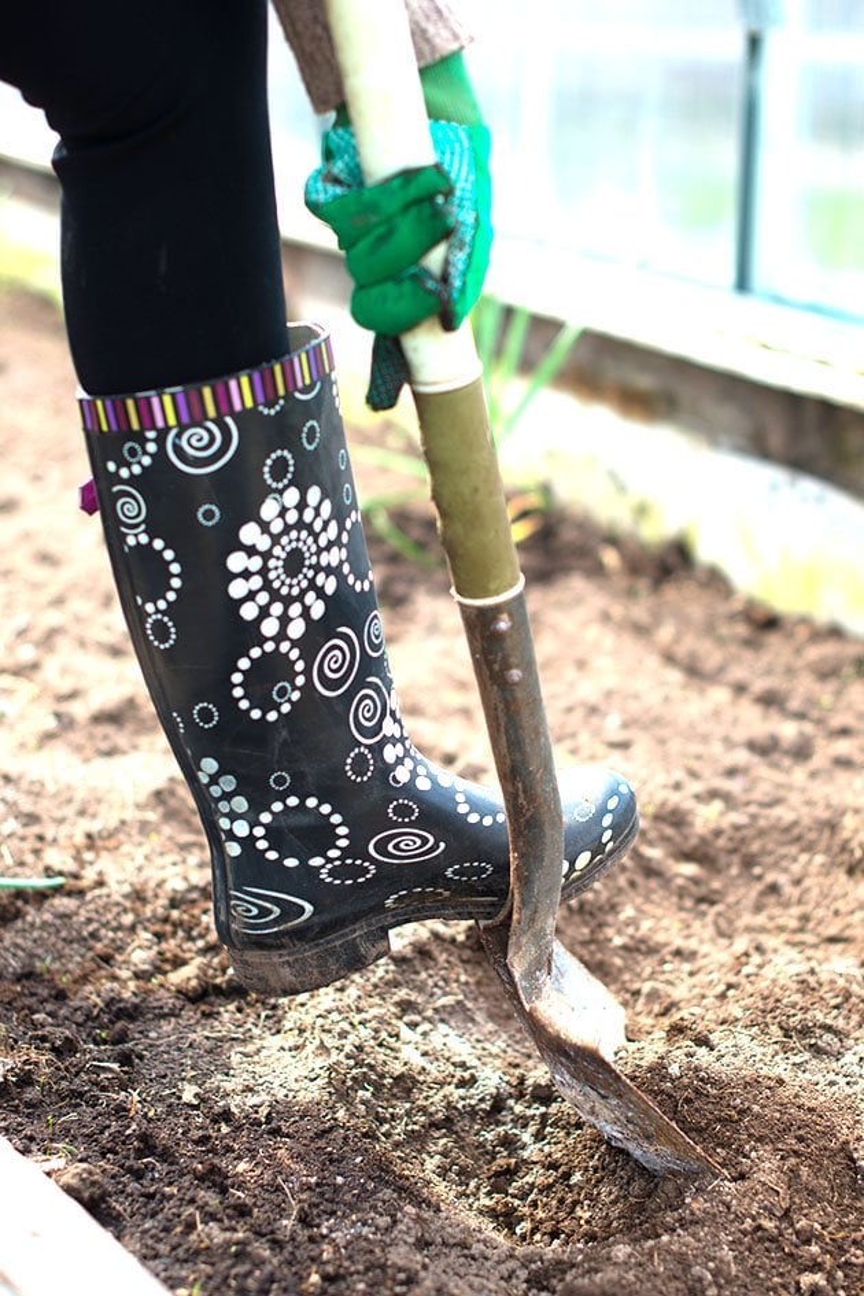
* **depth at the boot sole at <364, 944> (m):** 1.33
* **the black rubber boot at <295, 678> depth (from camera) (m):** 1.24
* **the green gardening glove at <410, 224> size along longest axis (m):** 0.19
